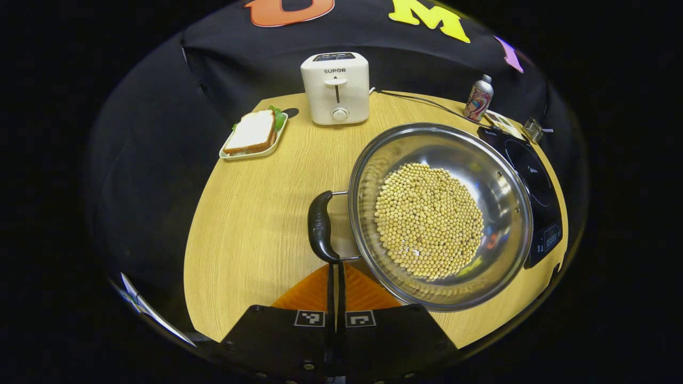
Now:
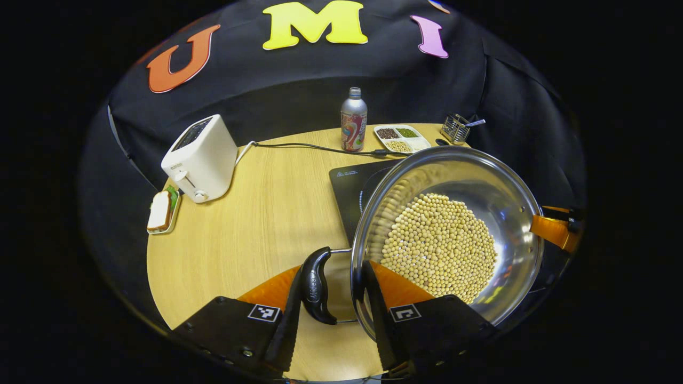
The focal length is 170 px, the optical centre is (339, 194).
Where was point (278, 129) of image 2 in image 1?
[393, 86]
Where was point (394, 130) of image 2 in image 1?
[495, 116]
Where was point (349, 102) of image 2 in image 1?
[481, 83]
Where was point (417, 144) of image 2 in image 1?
[513, 132]
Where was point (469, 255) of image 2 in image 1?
moved
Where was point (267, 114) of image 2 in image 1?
[387, 68]
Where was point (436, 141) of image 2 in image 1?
[521, 134]
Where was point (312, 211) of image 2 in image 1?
hidden
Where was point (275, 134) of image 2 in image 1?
[389, 89]
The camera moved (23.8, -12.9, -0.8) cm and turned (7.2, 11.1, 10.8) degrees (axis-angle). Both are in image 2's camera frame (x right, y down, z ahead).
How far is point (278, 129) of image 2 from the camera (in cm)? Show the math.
Match in image 1: (393, 86)
Lens distortion: too large to triangulate
Depth ≈ 55.4 cm
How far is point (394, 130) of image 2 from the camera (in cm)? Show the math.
Match in image 1: (495, 116)
Lens distortion: too large to triangulate
Depth ≈ 49.6 cm
